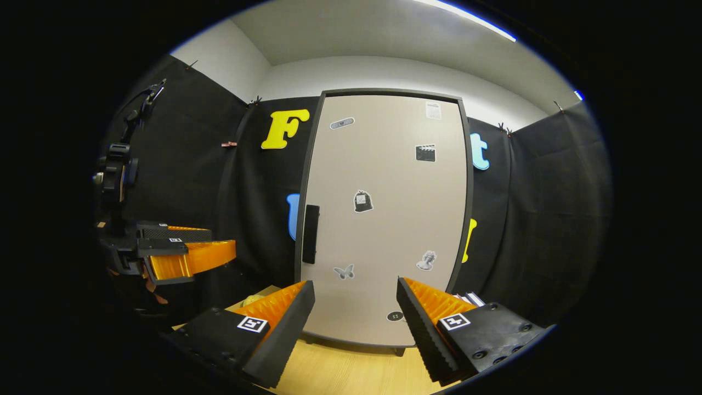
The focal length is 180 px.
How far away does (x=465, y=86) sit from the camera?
2.961ft

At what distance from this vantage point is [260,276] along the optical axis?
0.864 m

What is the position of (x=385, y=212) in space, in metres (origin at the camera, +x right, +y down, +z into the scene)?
(0.064, 0.023, 0.338)

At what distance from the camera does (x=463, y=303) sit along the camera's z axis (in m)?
0.075

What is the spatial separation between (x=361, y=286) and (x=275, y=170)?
785 millimetres

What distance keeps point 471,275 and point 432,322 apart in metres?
1.097

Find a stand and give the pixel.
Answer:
(117,175)

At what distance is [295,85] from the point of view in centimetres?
96.2

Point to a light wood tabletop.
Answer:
(351, 373)

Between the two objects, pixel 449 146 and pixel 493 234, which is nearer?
pixel 449 146

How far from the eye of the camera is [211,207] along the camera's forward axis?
0.775 m

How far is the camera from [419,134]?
1.093 ft

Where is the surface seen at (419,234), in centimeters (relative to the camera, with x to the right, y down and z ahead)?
(13.1, 7.2, 31.8)

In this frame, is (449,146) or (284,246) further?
(284,246)

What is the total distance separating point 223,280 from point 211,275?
3.85 inches

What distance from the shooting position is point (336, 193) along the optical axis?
36.4cm

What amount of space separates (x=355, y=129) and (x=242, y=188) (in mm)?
809

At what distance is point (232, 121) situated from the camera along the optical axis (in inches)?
32.55
